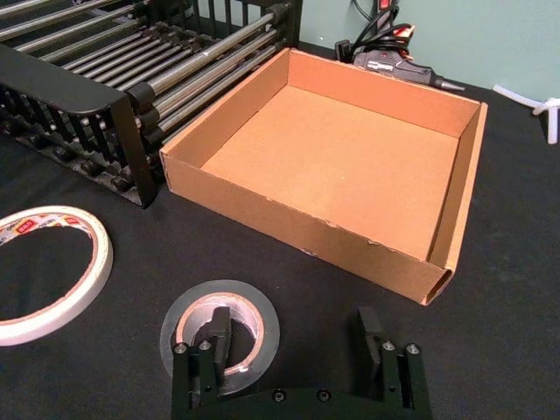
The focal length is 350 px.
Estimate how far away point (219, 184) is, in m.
0.229
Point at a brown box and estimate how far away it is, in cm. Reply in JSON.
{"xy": [332, 167], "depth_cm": 29.3}
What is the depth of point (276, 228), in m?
0.233
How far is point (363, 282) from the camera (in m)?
0.222
